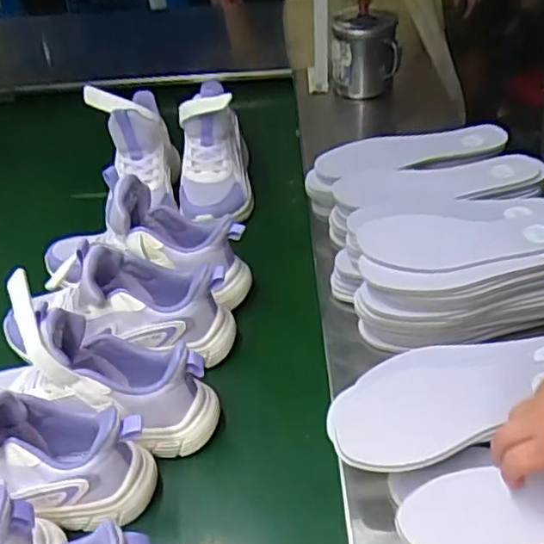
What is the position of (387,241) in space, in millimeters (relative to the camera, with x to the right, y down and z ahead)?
(110, -27, 604)

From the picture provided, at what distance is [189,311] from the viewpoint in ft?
2.033

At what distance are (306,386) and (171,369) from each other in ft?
0.547

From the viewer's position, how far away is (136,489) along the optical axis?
511 millimetres

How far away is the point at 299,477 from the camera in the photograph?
56.9cm

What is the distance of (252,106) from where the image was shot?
123.3cm

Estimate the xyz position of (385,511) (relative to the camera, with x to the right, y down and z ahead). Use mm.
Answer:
(100, 212, 528)

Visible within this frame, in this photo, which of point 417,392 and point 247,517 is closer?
point 417,392

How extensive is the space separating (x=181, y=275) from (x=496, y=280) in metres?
0.307

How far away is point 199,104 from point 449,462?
21.81 inches

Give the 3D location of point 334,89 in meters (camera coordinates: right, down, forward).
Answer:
(0.104, -0.290, 1.090)

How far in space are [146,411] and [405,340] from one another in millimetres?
250

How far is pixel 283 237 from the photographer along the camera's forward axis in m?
0.813

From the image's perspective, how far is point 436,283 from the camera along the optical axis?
1.880 ft

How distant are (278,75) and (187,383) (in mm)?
798

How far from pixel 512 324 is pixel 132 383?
0.374 m

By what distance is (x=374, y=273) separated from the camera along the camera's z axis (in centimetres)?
59.2

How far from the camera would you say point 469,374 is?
0.493 metres

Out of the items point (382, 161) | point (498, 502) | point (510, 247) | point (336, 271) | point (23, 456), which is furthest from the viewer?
point (382, 161)

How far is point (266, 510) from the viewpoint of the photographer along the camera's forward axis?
1.771 ft

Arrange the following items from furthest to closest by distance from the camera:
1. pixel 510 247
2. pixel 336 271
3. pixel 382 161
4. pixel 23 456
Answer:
pixel 382 161
pixel 336 271
pixel 510 247
pixel 23 456

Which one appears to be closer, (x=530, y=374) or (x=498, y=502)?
(x=498, y=502)

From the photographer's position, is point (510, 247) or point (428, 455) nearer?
point (428, 455)
